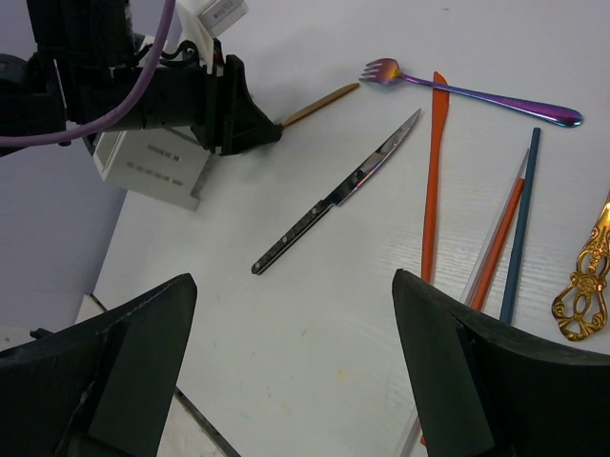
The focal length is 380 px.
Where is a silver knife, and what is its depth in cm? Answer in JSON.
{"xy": [358, 176], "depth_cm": 34.4}
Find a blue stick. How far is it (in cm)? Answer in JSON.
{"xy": [511, 288], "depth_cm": 23.4}
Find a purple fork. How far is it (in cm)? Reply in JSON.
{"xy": [384, 70], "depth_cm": 33.8}
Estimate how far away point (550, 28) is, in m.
0.26
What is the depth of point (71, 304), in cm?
77.2
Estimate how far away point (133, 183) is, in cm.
48.1
